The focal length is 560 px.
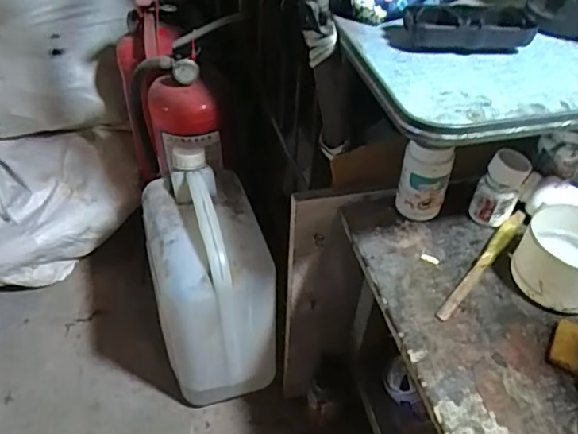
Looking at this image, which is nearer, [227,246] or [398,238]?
[398,238]

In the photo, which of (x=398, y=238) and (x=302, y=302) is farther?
(x=302, y=302)

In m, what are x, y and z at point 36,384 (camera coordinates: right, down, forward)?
(-0.400, 0.265, 0.892)

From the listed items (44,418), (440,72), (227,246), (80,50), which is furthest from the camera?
(80,50)

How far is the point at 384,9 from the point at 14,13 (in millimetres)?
694

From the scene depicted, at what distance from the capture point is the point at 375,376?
0.792 metres

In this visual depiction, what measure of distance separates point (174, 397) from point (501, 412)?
556 millimetres

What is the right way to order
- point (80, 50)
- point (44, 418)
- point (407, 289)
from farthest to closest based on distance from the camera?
point (80, 50) > point (44, 418) > point (407, 289)

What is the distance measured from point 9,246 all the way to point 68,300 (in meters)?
0.143

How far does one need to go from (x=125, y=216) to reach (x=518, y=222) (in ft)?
2.264

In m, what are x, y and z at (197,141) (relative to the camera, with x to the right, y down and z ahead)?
(-0.135, -0.110, 0.824)

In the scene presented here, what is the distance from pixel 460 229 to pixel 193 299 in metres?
0.331

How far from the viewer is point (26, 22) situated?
959 millimetres

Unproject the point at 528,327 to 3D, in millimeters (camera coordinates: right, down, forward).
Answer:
(222, 103, 522)

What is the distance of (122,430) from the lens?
83.5 cm

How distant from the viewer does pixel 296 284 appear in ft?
2.324

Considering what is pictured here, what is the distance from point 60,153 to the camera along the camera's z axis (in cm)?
101.9

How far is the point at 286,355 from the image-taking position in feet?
2.605

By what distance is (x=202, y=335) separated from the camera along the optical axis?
2.443 feet

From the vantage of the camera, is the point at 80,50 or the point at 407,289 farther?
the point at 80,50

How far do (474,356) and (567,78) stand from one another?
25.3 centimetres

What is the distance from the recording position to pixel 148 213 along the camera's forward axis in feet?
2.539

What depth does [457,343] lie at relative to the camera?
504mm
